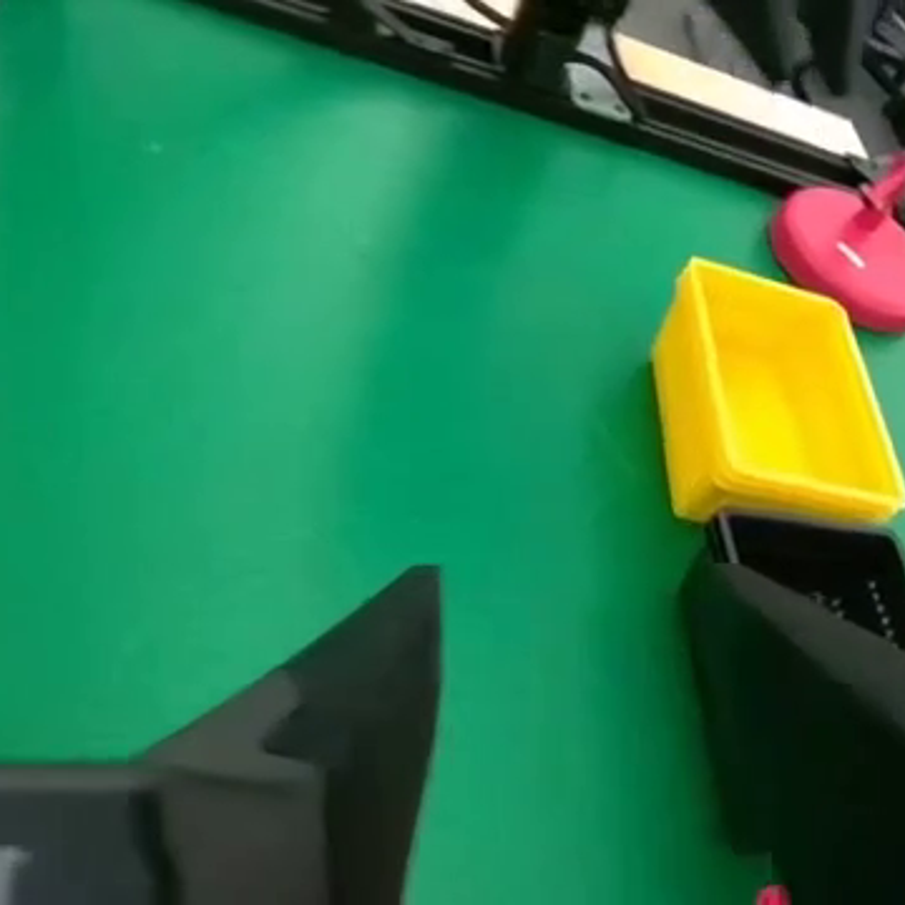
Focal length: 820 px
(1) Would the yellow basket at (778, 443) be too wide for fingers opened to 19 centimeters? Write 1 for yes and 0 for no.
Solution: 0
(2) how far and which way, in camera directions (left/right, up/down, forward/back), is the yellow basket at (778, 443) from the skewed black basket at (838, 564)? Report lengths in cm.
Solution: left 0.8; up 6.4; forward 6.8
